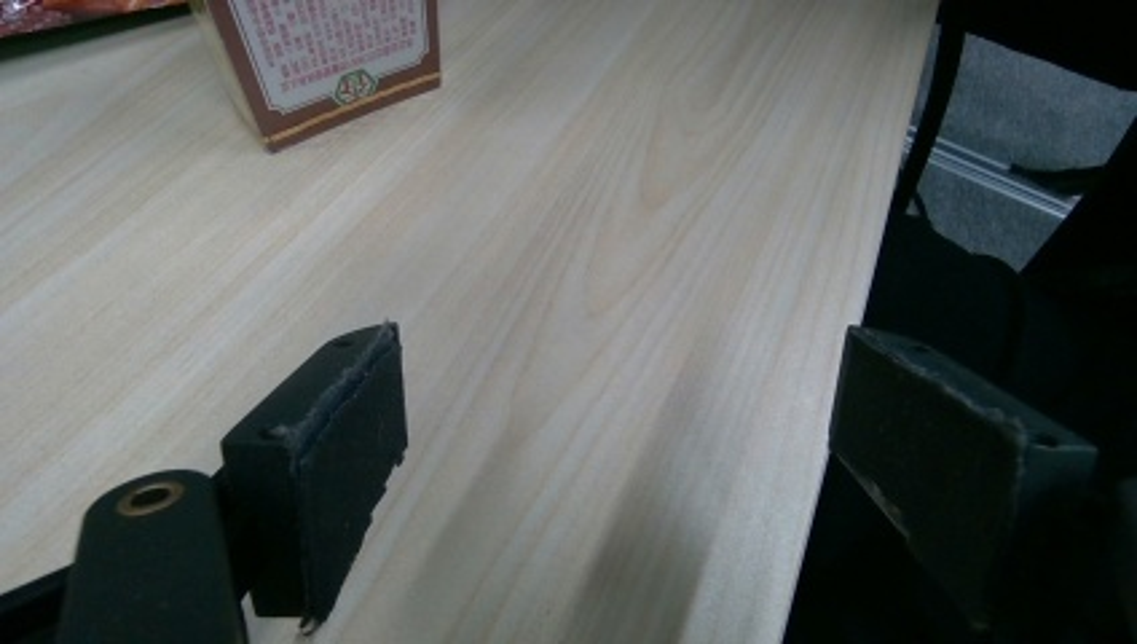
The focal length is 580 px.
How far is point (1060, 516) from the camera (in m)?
0.063
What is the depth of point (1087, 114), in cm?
127.7
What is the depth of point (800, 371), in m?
0.154
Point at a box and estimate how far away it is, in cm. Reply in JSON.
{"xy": [333, 60], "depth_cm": 16.0}
